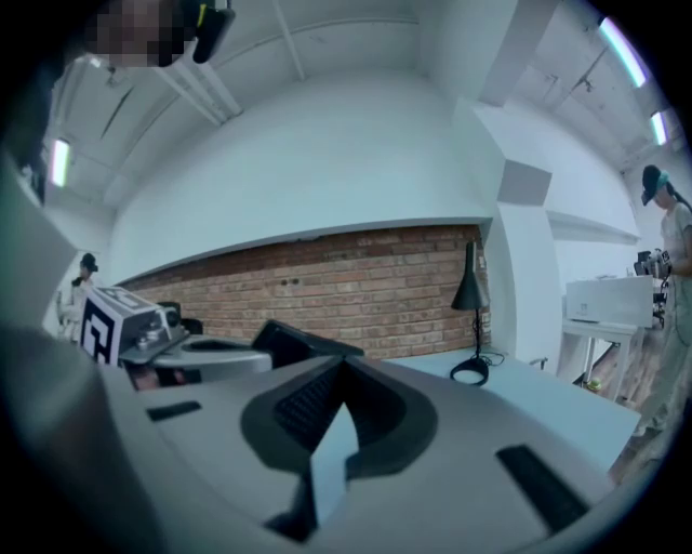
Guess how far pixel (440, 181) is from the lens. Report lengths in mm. About 658 mm from the camera.
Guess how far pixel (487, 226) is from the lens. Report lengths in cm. It's about 67.7 cm away.
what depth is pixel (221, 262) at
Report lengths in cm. 90.9 cm.
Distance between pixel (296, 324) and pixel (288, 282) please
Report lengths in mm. About 224 mm, straight-line.
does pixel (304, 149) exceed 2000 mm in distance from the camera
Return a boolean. false
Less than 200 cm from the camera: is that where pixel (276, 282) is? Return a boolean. true
